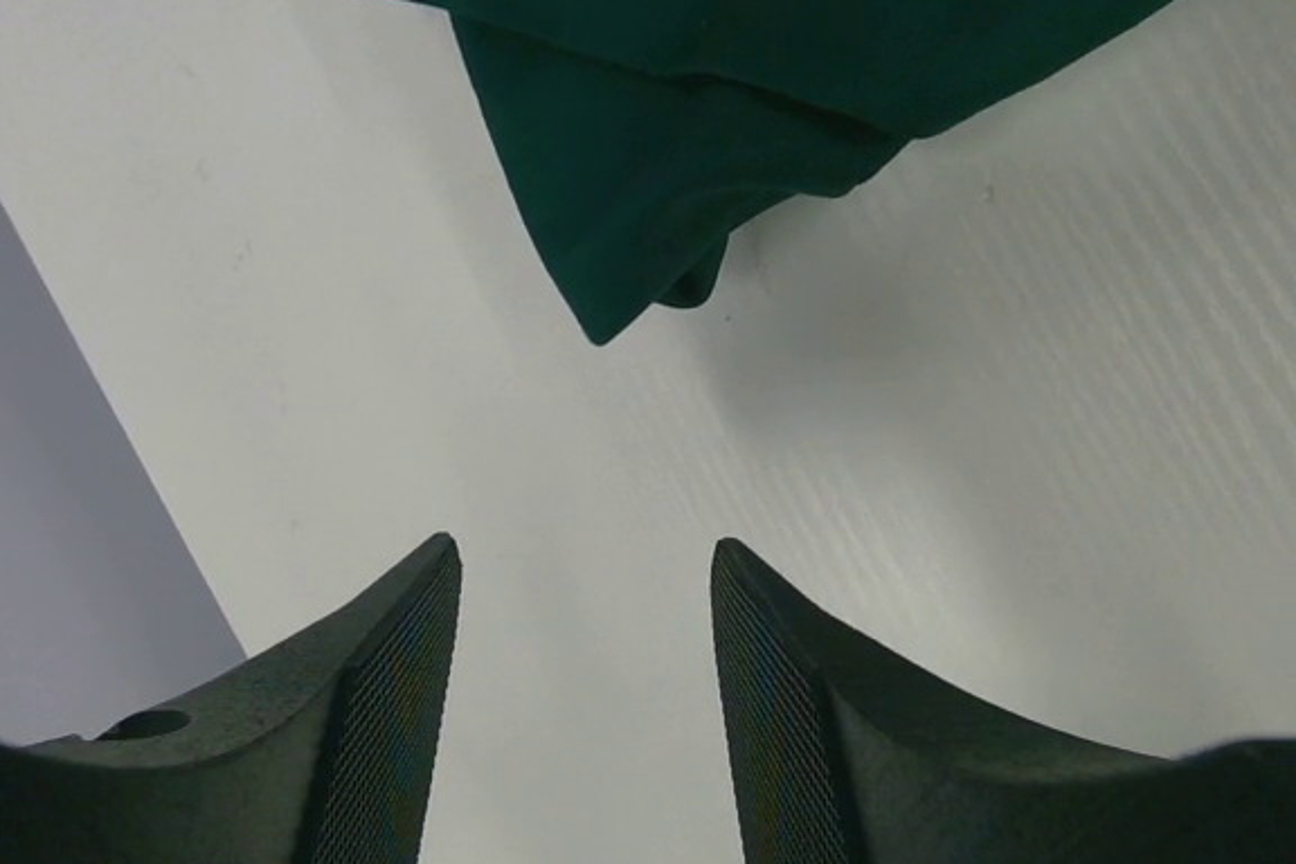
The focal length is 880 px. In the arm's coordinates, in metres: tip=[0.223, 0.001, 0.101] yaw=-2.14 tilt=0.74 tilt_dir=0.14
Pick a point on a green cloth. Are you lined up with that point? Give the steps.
Green cloth: at (694, 52)
Spot straight below the gripper: (768, 415)
Offset right in the picture: about -0.006 m
Offset up in the picture: about 0.083 m
Picture right, in the arm's axes = (cos(yaw), sin(yaw)) = (cos(-2.14), sin(-2.14)) = (-0.539, -0.842)
Picture up, in the arm's axes = (-sin(yaw), cos(yaw)) = (0.842, -0.539)
Move = offset right * picture right + offset up * picture up = -0.006 * (-0.539, -0.842) + 0.083 * (0.842, -0.539) = (0.073, -0.040) m
New position = tip + move = (0.223, 0.001) + (0.073, -0.040) = (0.296, -0.039) m
Distance to move = sqrt(0.073^2 + (-0.040)^2) = 0.083 m
Lined up (within 0.02 m)? 0.083 >= 0.02, so no
